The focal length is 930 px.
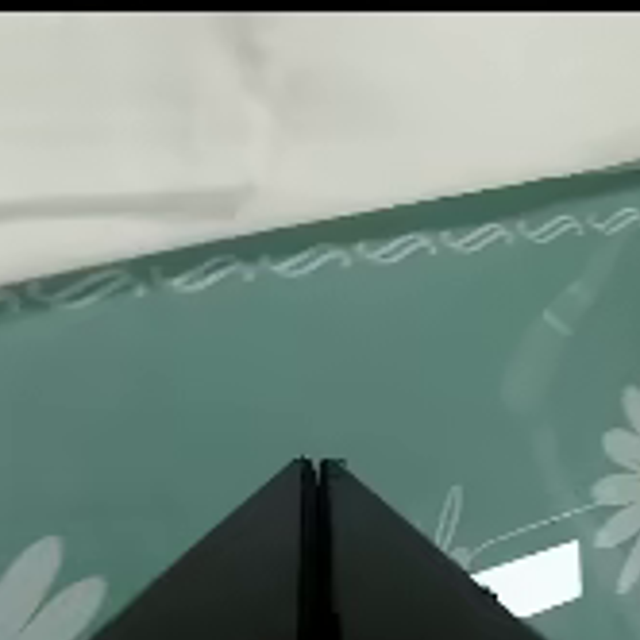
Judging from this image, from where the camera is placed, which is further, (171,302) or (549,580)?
(549,580)

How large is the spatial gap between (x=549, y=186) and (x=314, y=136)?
10.3cm

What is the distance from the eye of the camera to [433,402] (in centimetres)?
33.1

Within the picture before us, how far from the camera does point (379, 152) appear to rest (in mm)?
306

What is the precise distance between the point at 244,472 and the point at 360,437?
0.044 meters

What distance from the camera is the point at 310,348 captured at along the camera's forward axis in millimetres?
302

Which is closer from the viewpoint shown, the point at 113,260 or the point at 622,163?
the point at 113,260

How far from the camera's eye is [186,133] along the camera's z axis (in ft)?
0.892

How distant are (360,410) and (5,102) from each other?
0.485ft

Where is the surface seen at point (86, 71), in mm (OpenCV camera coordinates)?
(-63, -68, 255)

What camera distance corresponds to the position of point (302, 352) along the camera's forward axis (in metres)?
0.301

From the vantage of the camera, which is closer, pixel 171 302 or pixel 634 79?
pixel 171 302

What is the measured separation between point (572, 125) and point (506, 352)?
0.088 metres

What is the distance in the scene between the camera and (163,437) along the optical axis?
27.9cm

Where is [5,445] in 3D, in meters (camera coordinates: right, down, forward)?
(-0.087, 0.035, 0.256)

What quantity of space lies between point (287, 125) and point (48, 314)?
0.093m

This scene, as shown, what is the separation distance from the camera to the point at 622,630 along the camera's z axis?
39.7 cm

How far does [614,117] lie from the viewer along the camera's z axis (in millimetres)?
358

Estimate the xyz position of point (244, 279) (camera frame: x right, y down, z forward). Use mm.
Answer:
(-23, -12, 287)

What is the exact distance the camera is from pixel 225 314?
0.936ft

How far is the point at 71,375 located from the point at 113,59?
0.291 feet
